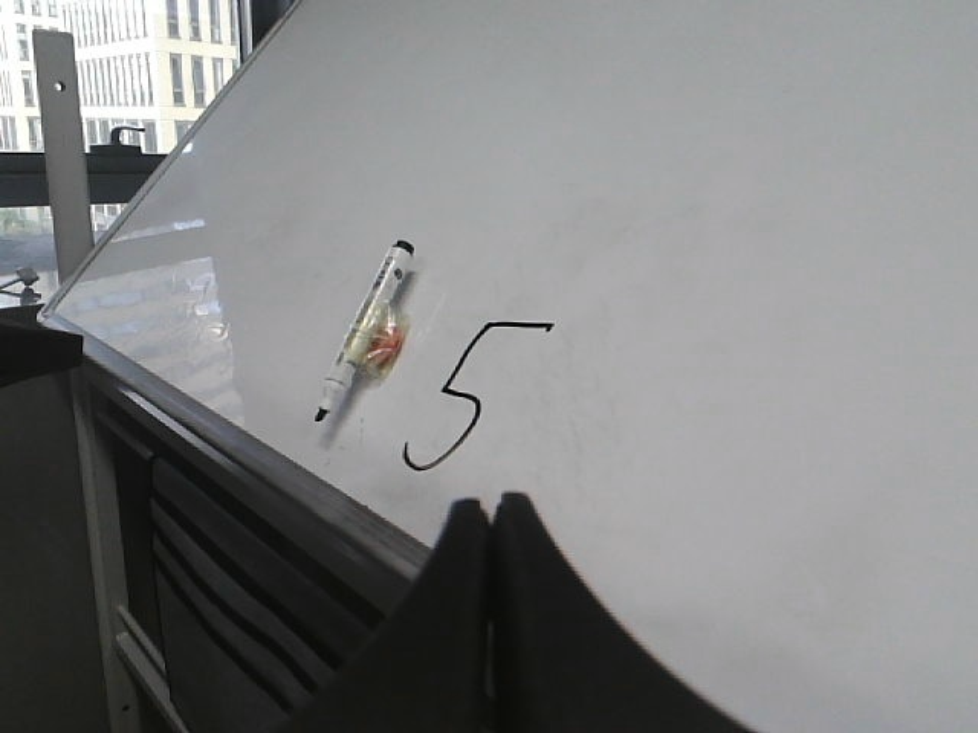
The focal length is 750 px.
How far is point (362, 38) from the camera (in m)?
0.765
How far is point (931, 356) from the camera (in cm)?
29.5
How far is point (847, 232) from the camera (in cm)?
34.3
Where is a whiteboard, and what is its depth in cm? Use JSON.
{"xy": [718, 190], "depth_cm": 39.9}
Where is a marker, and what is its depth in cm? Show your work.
Position in the image: (395, 266)
Opposite edges: (319, 420), (407, 241)
Size in pixels = √((407 − 319)² + (420 − 241)²) = 199 px
Actual size ≈ 13.1 cm
Depth = focal length × actual size / size in pixels = 750 × 13.1 / 199 = 49.4 cm
